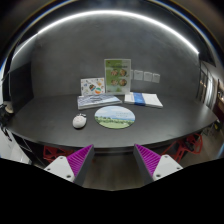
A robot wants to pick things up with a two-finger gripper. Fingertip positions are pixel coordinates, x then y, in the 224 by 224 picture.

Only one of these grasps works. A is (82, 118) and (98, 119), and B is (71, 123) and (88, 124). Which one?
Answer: B

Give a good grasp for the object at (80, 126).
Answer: [[71, 125], [88, 121]]

